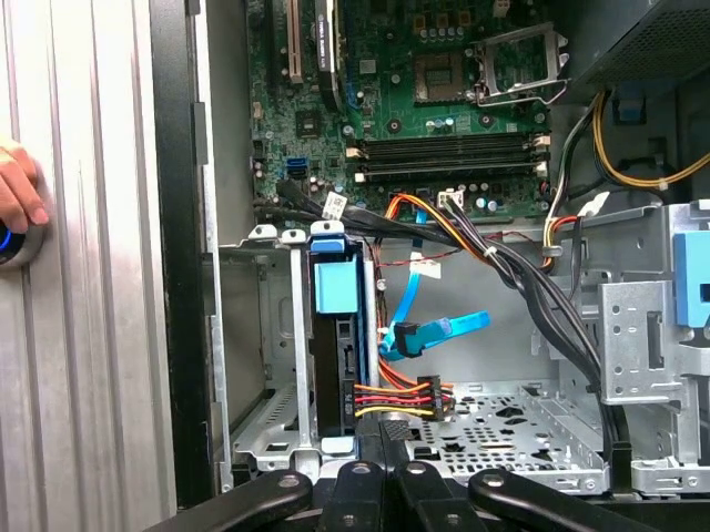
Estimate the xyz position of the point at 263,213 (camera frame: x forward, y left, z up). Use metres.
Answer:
(0.347, 0.070, 0.045)

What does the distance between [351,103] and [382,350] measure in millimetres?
200

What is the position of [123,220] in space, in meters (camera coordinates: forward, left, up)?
(0.400, 0.209, 0.047)

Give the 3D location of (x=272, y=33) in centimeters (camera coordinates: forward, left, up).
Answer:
(36.5, 6.7, 19.9)

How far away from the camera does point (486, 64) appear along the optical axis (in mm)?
351

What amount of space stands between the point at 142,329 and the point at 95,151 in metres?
0.170

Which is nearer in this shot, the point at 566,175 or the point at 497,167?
the point at 497,167

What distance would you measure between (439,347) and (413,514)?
29.3 centimetres

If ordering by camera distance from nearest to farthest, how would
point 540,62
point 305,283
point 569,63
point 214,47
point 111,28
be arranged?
point 305,283 < point 214,47 < point 569,63 < point 540,62 < point 111,28

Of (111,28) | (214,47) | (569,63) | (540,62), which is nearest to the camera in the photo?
(214,47)

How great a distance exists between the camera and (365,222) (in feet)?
0.988

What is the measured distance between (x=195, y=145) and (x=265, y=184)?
15.2 centimetres

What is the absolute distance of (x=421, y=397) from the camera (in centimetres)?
23.6

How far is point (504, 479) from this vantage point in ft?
0.366

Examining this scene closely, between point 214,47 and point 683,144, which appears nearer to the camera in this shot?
point 214,47

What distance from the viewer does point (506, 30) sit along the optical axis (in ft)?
1.159

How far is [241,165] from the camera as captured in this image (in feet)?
1.137

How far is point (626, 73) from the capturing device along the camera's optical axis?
31.0 centimetres

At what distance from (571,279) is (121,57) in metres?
0.423

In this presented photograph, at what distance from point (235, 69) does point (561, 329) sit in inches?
11.83

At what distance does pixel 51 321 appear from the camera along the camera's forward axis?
0.405 meters

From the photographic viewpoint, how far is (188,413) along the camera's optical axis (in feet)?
0.714
